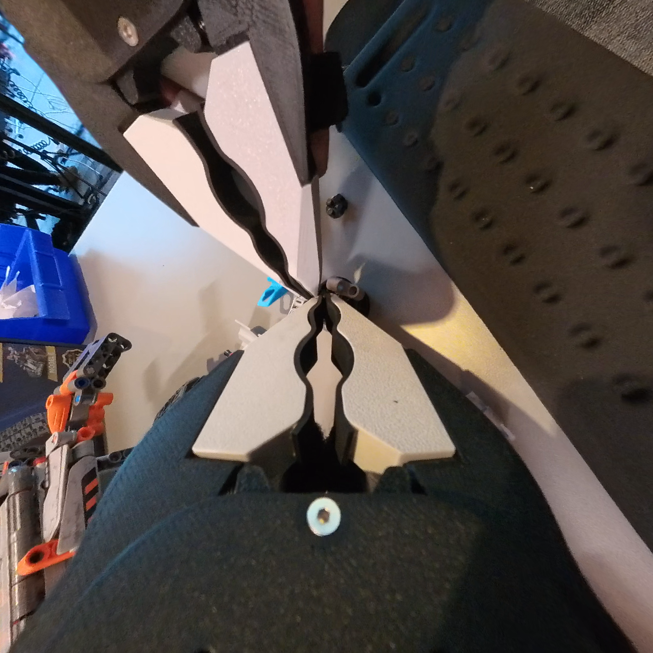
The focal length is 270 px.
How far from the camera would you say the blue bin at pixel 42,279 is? 36 centimeters.
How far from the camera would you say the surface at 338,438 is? 8 centimeters.
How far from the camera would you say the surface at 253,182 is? 10 centimeters.
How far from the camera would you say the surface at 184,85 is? 10 centimeters.
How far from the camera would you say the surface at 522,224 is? 12 centimeters.
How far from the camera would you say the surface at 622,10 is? 74 centimeters.
